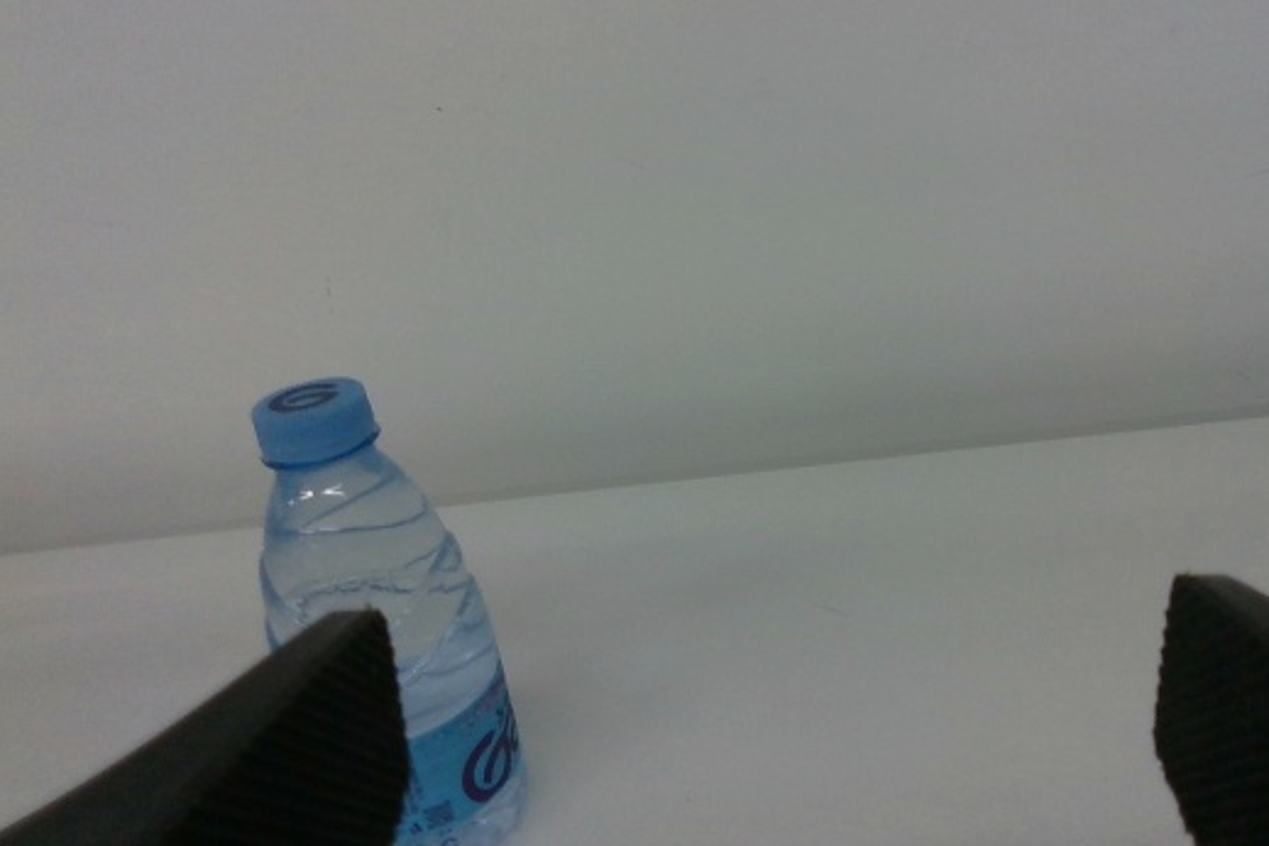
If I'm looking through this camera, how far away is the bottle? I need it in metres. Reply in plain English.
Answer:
The bottle sits 0.325 m from the camera.
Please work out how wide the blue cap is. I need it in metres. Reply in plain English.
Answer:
For the blue cap, the width is 0.033 m.
